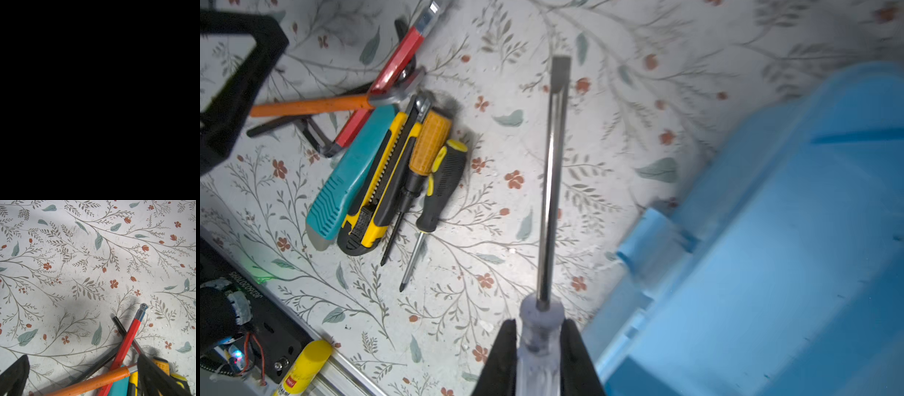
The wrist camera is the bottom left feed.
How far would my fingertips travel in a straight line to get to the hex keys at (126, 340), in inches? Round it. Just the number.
4
